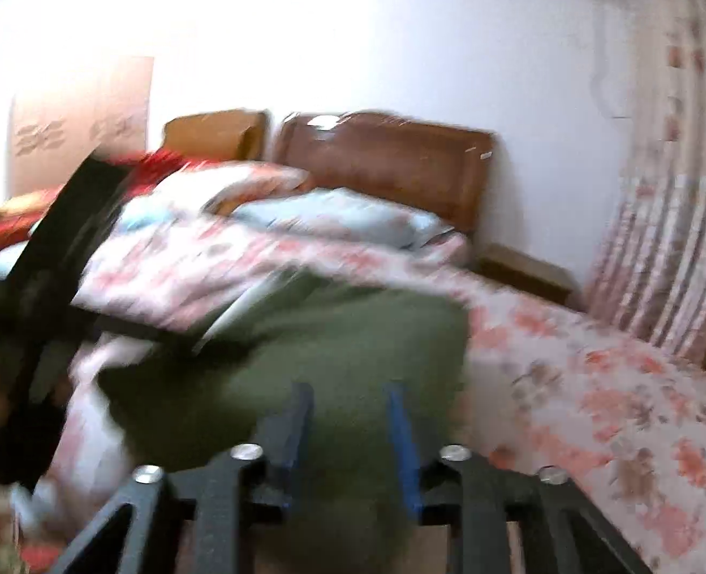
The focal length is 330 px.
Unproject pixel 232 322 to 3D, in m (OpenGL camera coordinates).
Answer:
(-0.085, -0.024, -0.224)

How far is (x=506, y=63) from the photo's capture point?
54.25 inches

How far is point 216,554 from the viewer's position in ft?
0.134

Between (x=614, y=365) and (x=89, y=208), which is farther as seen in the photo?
(x=614, y=365)

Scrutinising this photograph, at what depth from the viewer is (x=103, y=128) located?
2.836m

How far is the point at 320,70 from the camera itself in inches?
78.29

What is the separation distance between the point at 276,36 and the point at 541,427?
2.945m

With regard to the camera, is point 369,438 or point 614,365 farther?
point 614,365

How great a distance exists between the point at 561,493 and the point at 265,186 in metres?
1.475

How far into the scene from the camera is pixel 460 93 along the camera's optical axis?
62.21 inches

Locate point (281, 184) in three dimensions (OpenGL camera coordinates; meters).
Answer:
(-0.326, 0.474, -1.461)

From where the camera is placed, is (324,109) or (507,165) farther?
(324,109)

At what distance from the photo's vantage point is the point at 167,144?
2.891 meters

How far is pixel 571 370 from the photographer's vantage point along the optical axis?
1.043 feet

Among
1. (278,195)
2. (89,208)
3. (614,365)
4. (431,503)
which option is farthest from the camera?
(278,195)

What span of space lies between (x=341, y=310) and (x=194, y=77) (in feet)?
12.177

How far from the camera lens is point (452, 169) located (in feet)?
5.493

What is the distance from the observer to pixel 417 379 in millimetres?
182

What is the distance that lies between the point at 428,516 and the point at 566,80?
1.976 meters

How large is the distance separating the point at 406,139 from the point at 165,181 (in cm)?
132.2

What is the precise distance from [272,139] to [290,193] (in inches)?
45.87

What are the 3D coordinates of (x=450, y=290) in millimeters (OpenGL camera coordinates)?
(146, -5, -484)

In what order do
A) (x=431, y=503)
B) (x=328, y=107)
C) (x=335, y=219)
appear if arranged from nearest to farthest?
(x=431, y=503), (x=335, y=219), (x=328, y=107)
